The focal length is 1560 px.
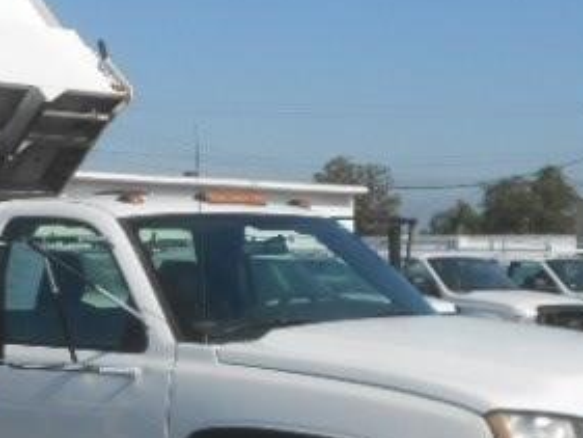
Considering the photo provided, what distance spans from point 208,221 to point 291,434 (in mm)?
1398

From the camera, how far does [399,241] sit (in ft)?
26.1

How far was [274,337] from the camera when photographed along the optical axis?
18.9 ft

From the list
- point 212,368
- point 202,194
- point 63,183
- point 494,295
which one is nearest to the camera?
point 212,368

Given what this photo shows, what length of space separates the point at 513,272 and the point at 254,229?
57.3 ft

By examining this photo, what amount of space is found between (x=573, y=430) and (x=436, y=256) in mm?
16864

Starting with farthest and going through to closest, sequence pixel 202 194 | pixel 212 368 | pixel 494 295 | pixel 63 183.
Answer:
pixel 494 295
pixel 63 183
pixel 202 194
pixel 212 368

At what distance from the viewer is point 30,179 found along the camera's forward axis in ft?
28.8

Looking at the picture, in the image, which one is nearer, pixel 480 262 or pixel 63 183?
pixel 63 183

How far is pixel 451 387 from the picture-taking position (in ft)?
16.8

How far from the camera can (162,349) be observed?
581 cm

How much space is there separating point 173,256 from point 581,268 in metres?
17.9

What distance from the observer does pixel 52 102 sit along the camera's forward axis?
26.8 ft

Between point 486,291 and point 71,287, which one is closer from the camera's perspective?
point 71,287

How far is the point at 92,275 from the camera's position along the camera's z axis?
20.5 ft

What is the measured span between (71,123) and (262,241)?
7.66 ft

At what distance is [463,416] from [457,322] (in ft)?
4.39

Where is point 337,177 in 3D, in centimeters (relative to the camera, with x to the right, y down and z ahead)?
(201, -184, 7001)

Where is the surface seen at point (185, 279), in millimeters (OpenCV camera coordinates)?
(-417, 237, 6144)

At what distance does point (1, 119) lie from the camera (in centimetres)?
820

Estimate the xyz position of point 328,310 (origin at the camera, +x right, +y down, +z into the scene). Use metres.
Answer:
(0.15, 0.37, 6.28)

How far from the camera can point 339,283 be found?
653cm

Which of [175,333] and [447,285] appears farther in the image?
[447,285]
